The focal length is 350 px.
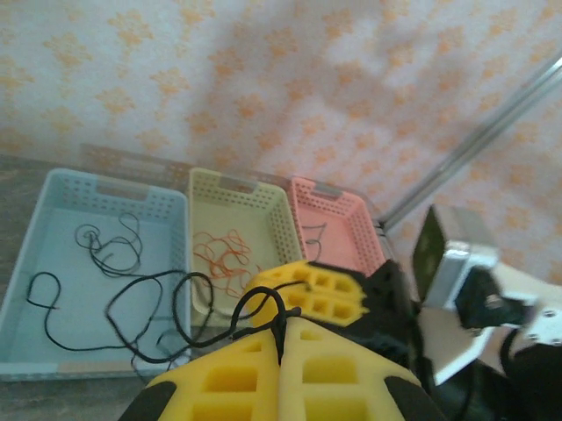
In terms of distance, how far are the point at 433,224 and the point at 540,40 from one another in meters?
0.725

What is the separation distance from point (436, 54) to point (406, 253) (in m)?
0.544

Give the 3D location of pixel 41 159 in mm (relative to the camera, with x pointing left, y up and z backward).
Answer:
(418, 93, -608)

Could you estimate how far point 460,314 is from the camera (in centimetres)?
15.3

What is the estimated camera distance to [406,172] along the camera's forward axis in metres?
0.887

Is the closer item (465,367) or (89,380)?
(465,367)

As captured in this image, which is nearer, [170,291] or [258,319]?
[258,319]

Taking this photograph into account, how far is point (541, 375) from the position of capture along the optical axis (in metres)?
0.178

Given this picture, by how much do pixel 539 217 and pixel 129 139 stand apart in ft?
2.713

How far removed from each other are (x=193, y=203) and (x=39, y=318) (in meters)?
0.330

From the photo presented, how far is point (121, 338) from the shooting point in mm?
482

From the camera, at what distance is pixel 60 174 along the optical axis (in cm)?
51.5

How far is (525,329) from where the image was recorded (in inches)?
5.56

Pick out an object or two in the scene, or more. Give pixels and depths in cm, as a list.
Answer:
- blue basket (52, 210): 53.9 cm
- yellow-green basket (272, 210): 76.0 cm

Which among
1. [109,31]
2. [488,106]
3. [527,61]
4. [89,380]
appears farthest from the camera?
[488,106]

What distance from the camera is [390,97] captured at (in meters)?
0.682

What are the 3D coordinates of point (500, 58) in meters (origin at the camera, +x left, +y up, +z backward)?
(-0.435, 0.298, -0.666)

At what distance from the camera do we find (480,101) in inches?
29.32
